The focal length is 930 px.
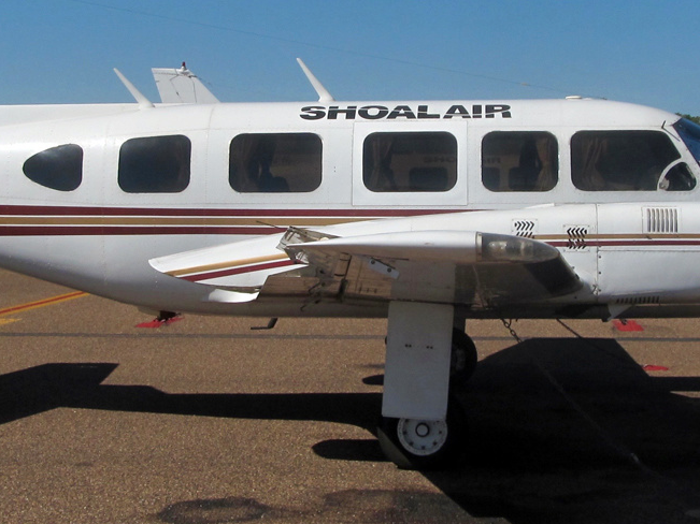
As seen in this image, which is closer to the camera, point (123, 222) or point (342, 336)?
point (123, 222)

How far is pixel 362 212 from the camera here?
752 centimetres

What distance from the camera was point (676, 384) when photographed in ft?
31.1

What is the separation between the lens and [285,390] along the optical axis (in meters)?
9.15

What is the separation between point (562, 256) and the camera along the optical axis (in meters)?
6.32

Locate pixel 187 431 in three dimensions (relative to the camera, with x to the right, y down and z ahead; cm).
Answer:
(-132, 136, 760)

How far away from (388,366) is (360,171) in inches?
70.8

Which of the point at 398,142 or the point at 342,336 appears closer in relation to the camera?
the point at 398,142

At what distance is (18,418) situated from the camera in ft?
26.0

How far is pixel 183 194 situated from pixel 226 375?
2.64 m

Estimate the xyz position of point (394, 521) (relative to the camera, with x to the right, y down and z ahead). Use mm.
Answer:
(255, 1540, 5710)

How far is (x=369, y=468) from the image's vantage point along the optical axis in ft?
22.2

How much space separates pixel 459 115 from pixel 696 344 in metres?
5.72

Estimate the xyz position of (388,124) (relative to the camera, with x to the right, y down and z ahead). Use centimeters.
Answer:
(32, -115, 766)

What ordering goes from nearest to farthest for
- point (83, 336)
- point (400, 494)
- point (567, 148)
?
point (400, 494)
point (567, 148)
point (83, 336)

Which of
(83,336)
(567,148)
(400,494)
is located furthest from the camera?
(83,336)

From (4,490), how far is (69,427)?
5.14 ft

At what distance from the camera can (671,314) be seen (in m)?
7.04

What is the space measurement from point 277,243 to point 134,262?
1.59 m

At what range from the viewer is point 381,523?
5.67 meters

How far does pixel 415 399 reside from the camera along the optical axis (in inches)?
258

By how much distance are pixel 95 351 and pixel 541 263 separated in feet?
21.6

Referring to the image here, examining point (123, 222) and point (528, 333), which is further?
point (528, 333)
